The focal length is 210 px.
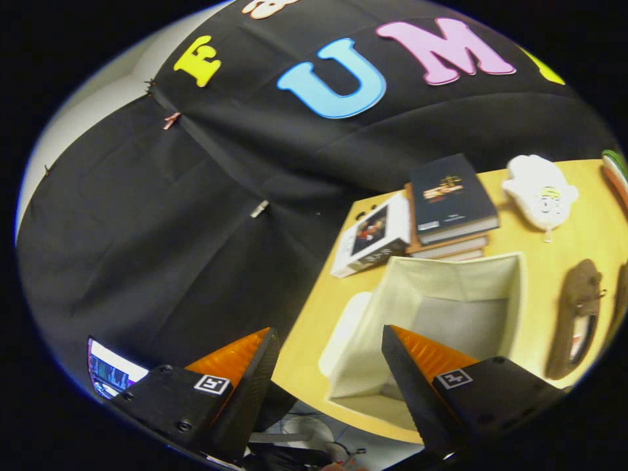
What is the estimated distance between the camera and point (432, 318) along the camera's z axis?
0.337 meters

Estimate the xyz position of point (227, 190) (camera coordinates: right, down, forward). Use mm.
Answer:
(-393, -238, 905)

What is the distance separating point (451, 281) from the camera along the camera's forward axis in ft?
0.887

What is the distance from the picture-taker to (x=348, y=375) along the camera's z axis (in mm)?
217

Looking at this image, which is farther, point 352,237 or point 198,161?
point 198,161

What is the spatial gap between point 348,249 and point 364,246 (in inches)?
3.28

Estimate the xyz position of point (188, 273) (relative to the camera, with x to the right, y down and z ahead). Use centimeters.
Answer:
(-49.5, 16.4, 72.4)

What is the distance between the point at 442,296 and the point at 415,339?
0.962ft

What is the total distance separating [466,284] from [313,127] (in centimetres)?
71.6

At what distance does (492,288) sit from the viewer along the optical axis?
236 millimetres

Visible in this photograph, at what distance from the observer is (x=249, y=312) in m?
0.840

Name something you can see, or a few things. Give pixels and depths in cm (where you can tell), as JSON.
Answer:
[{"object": "yellow wooden table", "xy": [534, 239]}, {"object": "cream fabric storage box", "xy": [430, 313], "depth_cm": 34.8}]

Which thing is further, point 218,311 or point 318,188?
point 318,188

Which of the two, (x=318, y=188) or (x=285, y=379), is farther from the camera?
(x=318, y=188)

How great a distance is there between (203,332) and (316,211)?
0.795 metres

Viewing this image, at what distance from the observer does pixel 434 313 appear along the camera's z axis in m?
0.340

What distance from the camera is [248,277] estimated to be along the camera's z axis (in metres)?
0.884

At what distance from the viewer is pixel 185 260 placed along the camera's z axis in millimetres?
730
